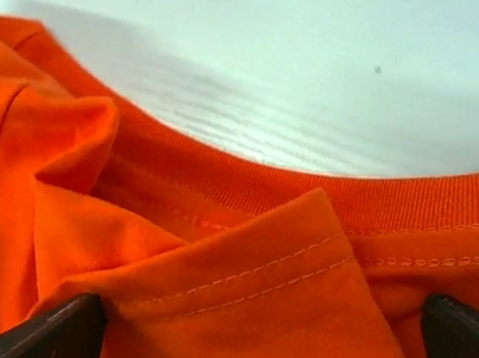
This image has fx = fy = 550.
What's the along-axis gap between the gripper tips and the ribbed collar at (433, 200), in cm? 1.7cm ahead.
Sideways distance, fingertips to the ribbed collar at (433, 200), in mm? 45mm right.
